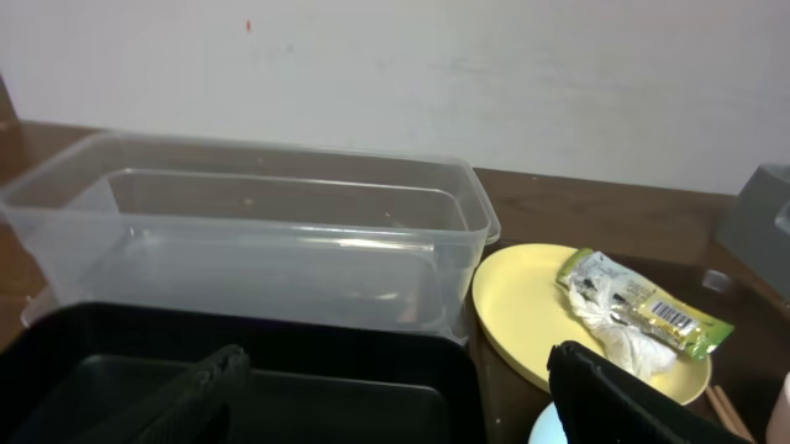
[request] in gripper frame, up/down to the black tray seen at x=352, y=386?
[A] down: 0.15m
[B] up: 0.15m
[reply] [A]
[request] How far should the end effector advance along its axis to be level with the black tray seen at x=352, y=386?
[A] 0.23m
[B] 0.12m
[C] 0.44m
[D] 0.06m
[reply] [B]
